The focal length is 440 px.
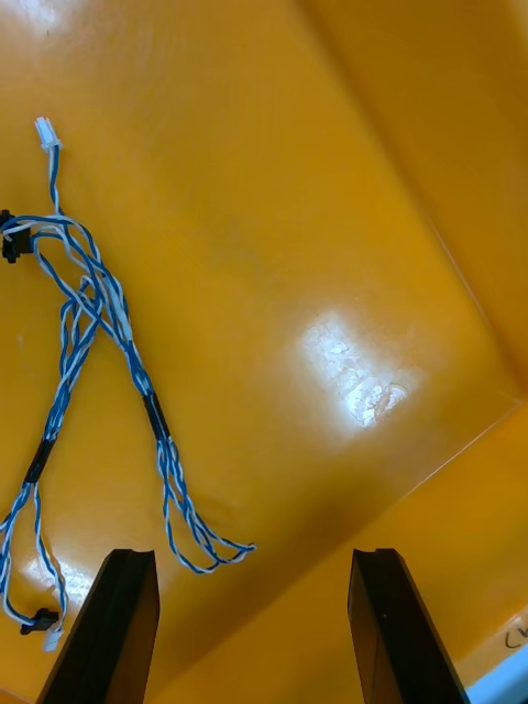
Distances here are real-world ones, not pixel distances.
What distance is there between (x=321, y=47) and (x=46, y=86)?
8.7cm

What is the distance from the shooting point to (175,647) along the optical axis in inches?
7.94

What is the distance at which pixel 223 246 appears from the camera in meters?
0.153

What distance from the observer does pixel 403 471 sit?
0.653 feet

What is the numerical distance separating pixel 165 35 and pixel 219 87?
0.021 metres

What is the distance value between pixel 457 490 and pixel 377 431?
4.4 cm

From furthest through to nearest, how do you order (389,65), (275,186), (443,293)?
(443,293), (275,186), (389,65)

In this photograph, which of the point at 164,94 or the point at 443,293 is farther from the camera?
the point at 443,293

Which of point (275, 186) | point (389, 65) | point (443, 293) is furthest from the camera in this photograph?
point (443, 293)

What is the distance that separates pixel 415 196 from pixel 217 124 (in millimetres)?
76

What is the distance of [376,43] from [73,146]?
3.79 inches

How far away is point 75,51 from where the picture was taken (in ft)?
0.419

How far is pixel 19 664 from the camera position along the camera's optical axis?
0.186m

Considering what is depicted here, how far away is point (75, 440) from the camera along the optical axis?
0.162m

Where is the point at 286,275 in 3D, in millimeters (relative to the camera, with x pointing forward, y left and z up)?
(161, -12, 28)

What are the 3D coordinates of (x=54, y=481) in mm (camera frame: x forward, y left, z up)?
(165, 76, -50)

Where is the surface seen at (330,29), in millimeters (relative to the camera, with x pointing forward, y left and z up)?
(134, -24, 101)

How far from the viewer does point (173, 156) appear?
14.2cm

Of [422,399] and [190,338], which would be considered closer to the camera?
[190,338]

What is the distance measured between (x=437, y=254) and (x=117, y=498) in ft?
0.524

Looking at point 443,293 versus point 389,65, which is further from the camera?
point 443,293

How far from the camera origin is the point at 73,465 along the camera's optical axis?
0.540ft

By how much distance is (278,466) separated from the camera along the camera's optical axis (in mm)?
184
